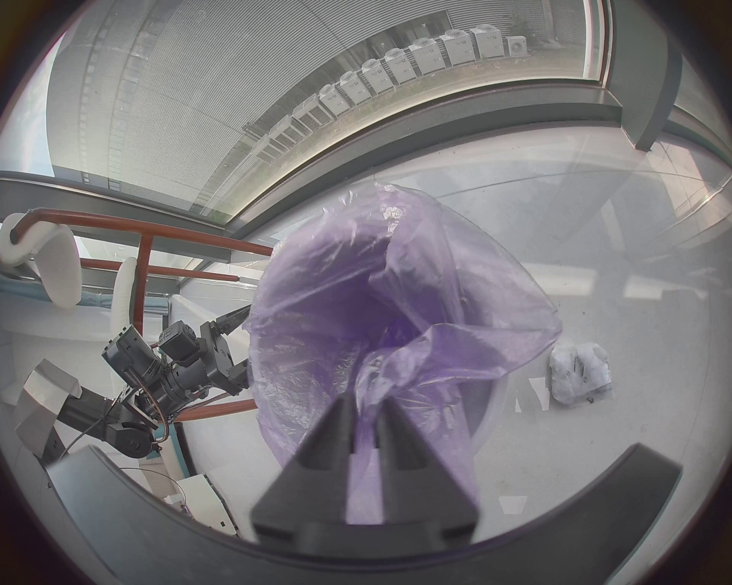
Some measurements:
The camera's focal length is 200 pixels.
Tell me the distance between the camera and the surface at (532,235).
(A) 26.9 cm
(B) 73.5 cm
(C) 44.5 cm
(A) 26.9 cm
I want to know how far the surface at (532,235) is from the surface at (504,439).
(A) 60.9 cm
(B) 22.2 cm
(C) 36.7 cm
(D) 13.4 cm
(C) 36.7 cm
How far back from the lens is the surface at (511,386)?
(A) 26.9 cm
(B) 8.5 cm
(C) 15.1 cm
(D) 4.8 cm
(A) 26.9 cm
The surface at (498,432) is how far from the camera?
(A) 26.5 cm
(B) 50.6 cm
(A) 26.5 cm
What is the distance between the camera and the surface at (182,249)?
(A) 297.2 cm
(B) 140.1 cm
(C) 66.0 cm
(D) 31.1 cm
(C) 66.0 cm
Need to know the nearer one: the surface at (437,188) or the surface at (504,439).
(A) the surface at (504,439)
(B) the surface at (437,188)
(A) the surface at (504,439)
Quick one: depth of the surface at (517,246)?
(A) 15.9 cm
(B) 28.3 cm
(B) 28.3 cm
